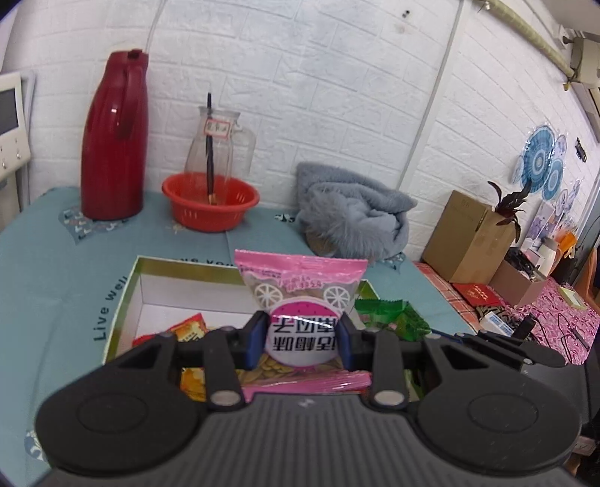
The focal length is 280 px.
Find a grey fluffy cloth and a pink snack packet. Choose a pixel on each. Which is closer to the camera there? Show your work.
Grey fluffy cloth: pixel (347, 208), depth ≈ 51.8 cm
Pink snack packet: pixel (305, 293), depth ≈ 13.5 cm
Comparison: 13.5 < 51.8
Answer: pink snack packet
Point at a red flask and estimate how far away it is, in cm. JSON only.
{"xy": [115, 134], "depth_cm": 34.5}
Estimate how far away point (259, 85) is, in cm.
48.9
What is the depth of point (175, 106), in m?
0.46
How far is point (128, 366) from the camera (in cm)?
7.1
